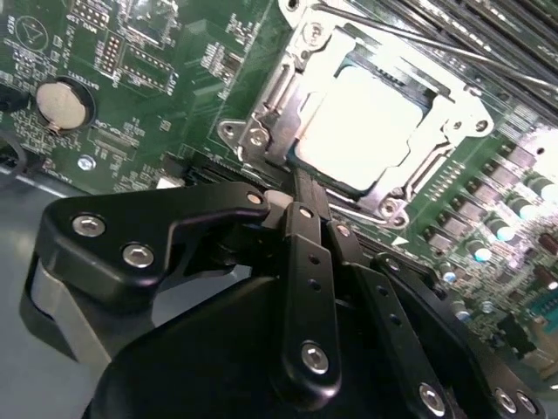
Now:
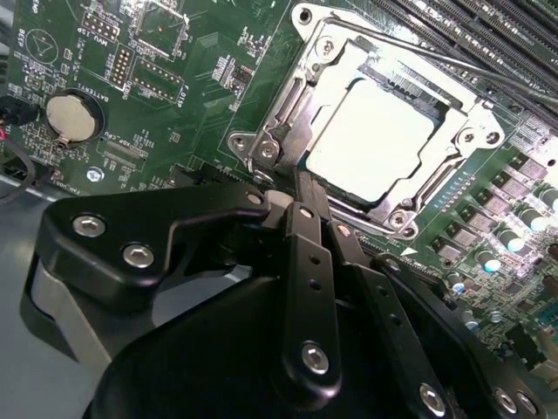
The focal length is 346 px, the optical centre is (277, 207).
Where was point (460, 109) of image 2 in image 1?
[448, 96]
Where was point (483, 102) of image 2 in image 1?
[471, 90]
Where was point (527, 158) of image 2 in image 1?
[516, 146]
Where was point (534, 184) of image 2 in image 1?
[524, 173]
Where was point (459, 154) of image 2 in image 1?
[448, 142]
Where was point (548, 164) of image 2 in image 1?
[537, 152]
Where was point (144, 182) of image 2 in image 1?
[135, 170]
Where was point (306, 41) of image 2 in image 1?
[294, 28]
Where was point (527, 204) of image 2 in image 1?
[516, 193]
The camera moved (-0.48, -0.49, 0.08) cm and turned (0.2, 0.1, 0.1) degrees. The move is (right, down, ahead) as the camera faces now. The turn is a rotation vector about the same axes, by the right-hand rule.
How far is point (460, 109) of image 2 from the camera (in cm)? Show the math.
Match in image 1: (448, 96)
Lens distortion: small
Corrected for the turn = (448, 96) rotated by (-0.2, -0.1, -0.1) degrees = (447, 97)
Shift in x = 447 - 460 = -13 px
Pixels from centre = 447 - 277 = 170 px
Depth = (focal length * move right - pixels from centre * move ahead) / shift = (346 * (-0.48) - 170 * 0.08) / (-13) = (-166.08 - 13.6) / (-13) = -179.68 / (-13) = 13.8 cm
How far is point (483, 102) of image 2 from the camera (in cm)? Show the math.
Match in image 1: (471, 90)
Lens distortion: small
Corrected for the turn = (471, 90) rotated by (-0.2, -0.1, -0.1) degrees = (470, 91)
Shift in x = 470 - 483 = -13 px
Pixels from centre = 470 - 277 = 193 px
Depth = (focal length * move right - pixels from centre * move ahead) / shift = (346 * (-0.48) - 193 * 0.08) / (-13) = (-166.08 - 15.44) / (-13) = -181.52 / (-13) = 14.0 cm
